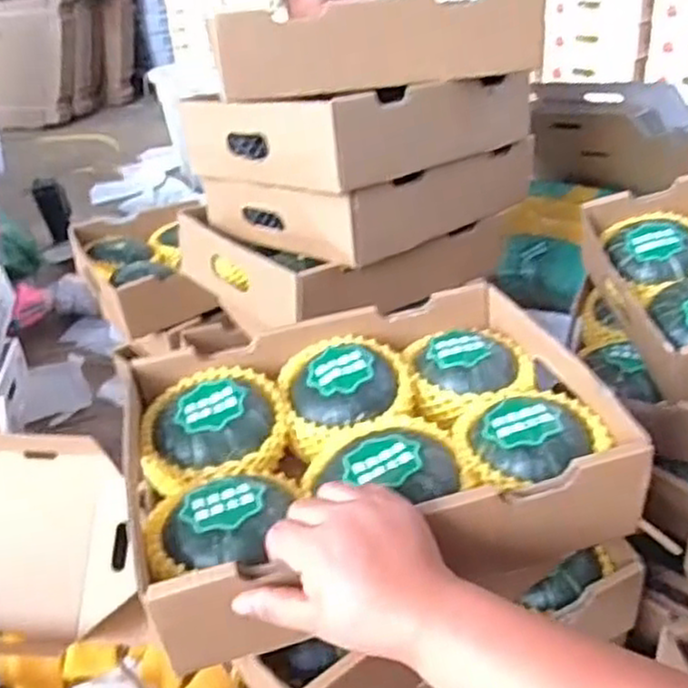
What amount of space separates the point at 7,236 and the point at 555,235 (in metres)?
1.262

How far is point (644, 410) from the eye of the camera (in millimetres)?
720

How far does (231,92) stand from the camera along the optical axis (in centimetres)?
75.7

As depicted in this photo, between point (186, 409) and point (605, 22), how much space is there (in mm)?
1430

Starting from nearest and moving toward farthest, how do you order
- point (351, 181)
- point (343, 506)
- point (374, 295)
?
1. point (343, 506)
2. point (351, 181)
3. point (374, 295)

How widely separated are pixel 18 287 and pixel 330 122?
3.888ft

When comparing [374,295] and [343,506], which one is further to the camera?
[374,295]

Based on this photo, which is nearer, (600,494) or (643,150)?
(600,494)

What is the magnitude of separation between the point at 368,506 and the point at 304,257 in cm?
44.3

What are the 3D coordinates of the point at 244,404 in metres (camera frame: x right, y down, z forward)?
(-0.082, 0.050, 0.598)

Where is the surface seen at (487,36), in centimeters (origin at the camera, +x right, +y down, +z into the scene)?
(15.4, -32.9, 77.7)

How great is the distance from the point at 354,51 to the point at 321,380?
0.386m

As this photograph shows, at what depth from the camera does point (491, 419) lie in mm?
555

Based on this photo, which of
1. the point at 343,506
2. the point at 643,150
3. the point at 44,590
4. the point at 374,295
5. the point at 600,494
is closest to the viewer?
the point at 343,506

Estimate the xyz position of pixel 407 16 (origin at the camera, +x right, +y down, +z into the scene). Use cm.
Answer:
(6.7, -34.6, 76.5)

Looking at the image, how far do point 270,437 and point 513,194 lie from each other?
0.540 metres

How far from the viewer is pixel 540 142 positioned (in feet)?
4.090

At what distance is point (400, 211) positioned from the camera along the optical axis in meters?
0.797

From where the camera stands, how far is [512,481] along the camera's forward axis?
20.09 inches

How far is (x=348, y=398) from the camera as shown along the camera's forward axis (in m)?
0.596

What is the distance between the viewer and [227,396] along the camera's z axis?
0.595m

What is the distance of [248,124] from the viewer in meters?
0.756

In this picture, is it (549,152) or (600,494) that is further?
(549,152)
